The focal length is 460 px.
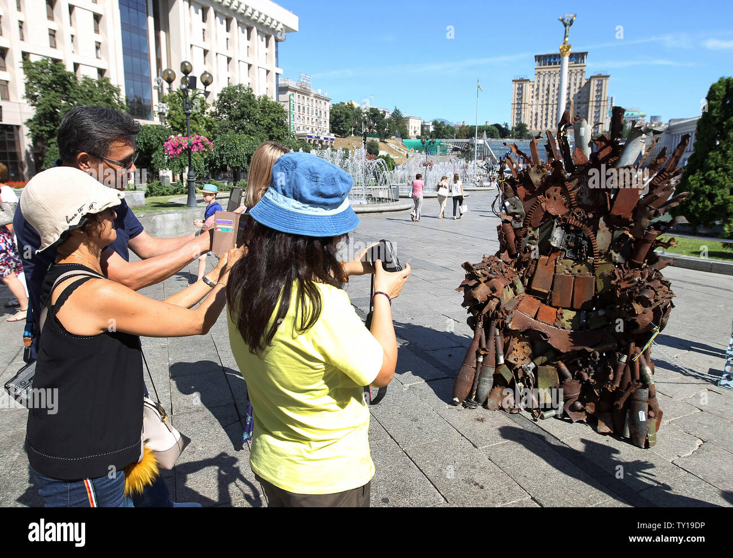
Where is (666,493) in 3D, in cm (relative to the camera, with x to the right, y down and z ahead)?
(178, 127, 272)

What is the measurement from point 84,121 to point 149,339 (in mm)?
3735

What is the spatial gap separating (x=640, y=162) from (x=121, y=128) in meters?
3.41

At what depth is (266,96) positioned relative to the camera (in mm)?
51281

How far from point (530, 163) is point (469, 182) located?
129 ft

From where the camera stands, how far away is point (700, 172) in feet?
38.6

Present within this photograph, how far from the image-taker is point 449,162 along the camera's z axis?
180 feet

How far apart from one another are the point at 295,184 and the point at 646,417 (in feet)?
10.0

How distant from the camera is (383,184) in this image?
88.7 ft

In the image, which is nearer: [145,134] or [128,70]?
[145,134]

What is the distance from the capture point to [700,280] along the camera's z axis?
8523 mm

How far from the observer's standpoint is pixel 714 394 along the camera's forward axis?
4012 millimetres

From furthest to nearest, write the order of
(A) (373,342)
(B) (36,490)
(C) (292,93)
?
(C) (292,93), (B) (36,490), (A) (373,342)

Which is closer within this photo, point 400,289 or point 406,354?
point 400,289

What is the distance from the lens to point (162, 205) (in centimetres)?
1505

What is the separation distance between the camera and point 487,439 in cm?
326

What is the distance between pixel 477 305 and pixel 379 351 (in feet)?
7.88

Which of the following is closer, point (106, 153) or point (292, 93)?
point (106, 153)

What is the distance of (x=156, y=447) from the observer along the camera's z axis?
1881mm

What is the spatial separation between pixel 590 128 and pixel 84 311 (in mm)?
3819

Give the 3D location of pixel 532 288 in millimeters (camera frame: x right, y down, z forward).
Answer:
(1375, 82, 3799)

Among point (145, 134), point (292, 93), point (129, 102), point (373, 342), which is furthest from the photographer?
point (292, 93)
